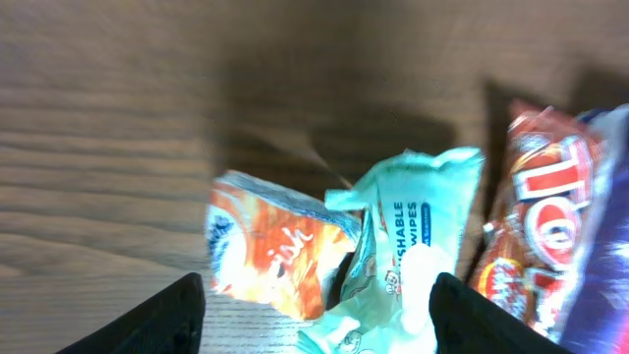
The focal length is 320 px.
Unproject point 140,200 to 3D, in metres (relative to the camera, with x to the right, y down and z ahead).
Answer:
(-0.092, 0.012, 0.165)

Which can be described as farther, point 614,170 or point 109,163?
point 109,163

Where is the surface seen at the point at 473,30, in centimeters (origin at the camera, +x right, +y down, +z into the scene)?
(8.5, -8.1, 17.4)

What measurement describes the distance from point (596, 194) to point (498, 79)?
7.6cm

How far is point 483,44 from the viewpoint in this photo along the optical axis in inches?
6.88

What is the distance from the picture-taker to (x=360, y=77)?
0.171m

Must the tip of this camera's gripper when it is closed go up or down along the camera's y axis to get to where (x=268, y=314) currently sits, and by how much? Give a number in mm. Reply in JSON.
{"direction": "down", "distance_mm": 42}

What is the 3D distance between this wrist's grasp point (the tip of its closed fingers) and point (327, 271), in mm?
50

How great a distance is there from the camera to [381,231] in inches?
5.11

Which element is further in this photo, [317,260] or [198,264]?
[198,264]

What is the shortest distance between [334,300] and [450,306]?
93 millimetres

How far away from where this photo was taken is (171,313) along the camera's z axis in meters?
0.076

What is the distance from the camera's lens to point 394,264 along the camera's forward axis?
127 millimetres

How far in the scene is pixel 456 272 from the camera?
7.19 inches

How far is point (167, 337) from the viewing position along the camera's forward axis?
76mm

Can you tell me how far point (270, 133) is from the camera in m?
0.169

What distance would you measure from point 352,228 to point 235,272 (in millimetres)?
53

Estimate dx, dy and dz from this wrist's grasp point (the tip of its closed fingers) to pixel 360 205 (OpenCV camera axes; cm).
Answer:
(1.9, -2.2, 4.2)

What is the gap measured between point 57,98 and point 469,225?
228mm

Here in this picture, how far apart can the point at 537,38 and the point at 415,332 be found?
0.171 m

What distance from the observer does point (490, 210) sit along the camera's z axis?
0.182m

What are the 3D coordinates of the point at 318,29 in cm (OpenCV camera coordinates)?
(0.1, -7.8, 16.7)

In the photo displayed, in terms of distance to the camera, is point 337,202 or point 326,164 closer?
point 337,202

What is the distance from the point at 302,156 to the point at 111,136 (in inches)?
3.86

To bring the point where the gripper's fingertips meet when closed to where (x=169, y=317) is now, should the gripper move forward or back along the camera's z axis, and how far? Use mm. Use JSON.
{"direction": "back", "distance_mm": 20}
